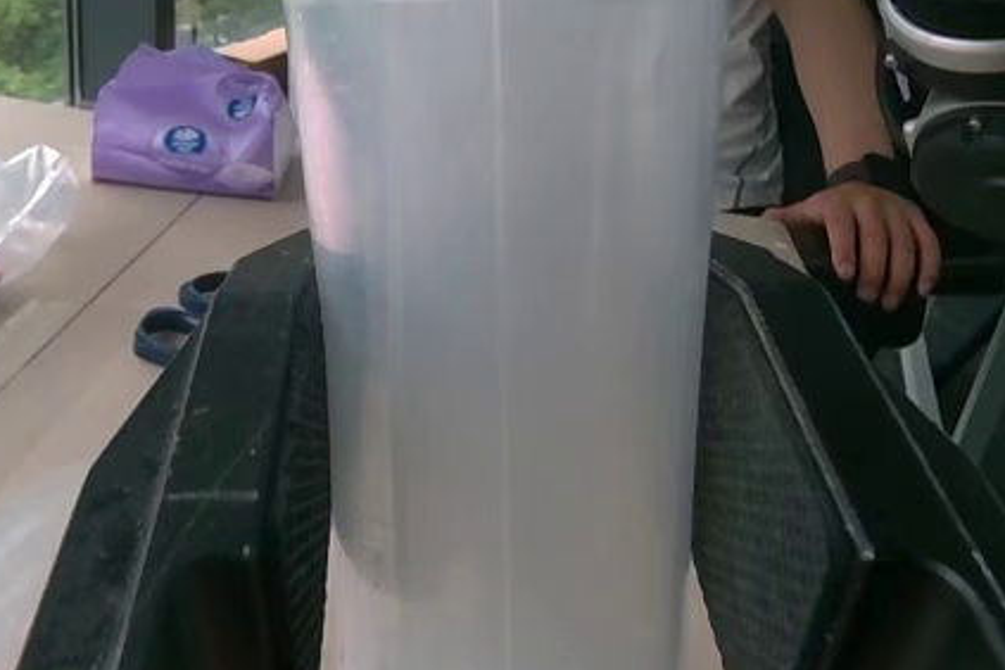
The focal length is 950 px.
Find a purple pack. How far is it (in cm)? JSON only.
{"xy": [184, 122], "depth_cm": 56.4}
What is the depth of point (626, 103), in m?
0.068
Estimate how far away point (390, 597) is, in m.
0.086
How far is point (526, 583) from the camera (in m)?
0.081
